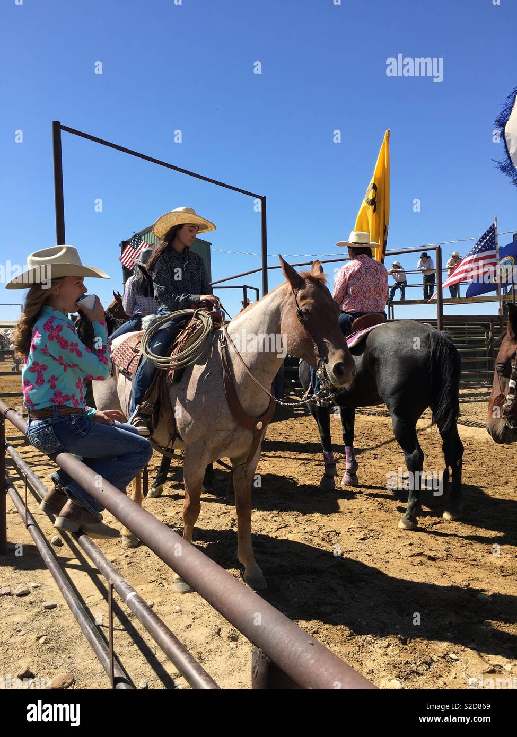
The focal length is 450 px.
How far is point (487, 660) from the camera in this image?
2.57 meters

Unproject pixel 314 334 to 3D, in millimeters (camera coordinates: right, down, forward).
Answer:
(398, -241, 3252)

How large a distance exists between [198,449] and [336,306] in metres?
1.48

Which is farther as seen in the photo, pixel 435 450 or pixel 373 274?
pixel 435 450

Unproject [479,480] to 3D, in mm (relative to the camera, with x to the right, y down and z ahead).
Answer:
(2850, 1439, 5863)

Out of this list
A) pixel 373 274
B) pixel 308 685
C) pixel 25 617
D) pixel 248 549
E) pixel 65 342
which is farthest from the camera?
pixel 373 274

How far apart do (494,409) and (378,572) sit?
6.22ft

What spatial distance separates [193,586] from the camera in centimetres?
99

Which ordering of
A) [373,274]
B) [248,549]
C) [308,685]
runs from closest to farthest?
1. [308,685]
2. [248,549]
3. [373,274]

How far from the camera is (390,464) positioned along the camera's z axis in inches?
259

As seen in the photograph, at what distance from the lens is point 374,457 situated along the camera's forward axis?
22.9ft

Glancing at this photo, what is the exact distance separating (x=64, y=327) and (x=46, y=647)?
1898 mm

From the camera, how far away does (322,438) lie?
6051 millimetres

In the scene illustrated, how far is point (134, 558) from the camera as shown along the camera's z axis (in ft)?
12.8

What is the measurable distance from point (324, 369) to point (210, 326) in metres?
0.97

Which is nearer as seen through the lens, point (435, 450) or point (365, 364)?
point (365, 364)

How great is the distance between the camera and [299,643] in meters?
0.77

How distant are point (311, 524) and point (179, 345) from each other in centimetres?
229

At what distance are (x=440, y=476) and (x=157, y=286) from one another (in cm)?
426

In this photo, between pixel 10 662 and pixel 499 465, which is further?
pixel 499 465

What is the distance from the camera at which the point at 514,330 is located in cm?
409

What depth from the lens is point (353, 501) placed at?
17.3 feet

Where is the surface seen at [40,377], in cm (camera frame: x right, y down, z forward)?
(-108, 5, 226)
